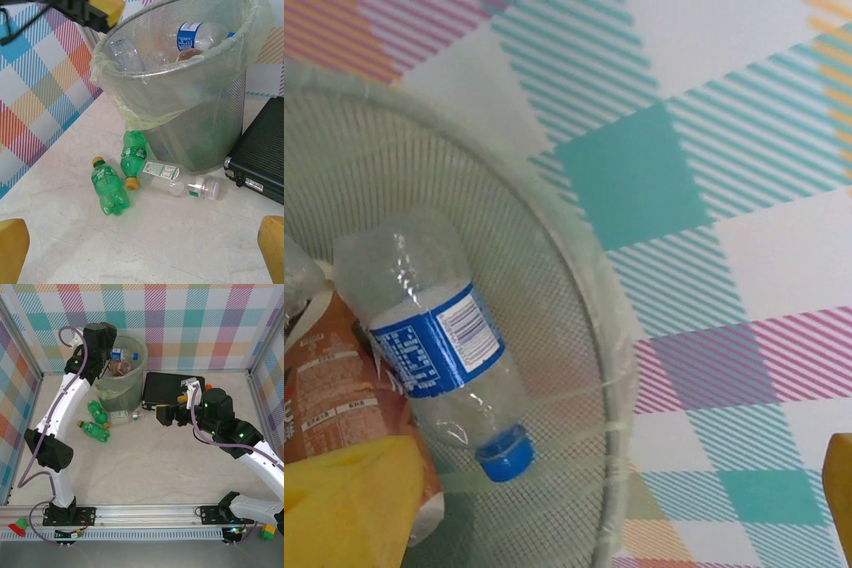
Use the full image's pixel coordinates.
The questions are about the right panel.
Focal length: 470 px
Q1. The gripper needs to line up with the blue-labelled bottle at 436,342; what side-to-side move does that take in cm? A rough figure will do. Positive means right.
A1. -9

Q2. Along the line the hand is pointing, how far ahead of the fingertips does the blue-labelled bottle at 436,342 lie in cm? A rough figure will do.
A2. 12

